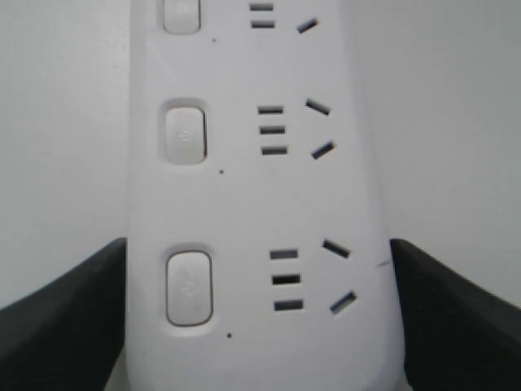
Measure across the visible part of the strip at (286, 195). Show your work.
Physical size ~ 7.2 cm
Edge pixels: (129, 195), (380, 195)
Apparent size = 380 - 129 = 251 px
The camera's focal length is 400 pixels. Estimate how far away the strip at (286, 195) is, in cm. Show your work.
Depth = focal length * physical size / apparent size = 400 * 7.2 / 251 = 11.5 cm
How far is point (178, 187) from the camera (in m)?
0.11
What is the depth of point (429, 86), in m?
0.16
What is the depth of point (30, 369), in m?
0.07
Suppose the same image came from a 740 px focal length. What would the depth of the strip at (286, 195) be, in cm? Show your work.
Depth = focal length * physical size / apparent size = 740 * 7.2 / 251 = 21.2 cm
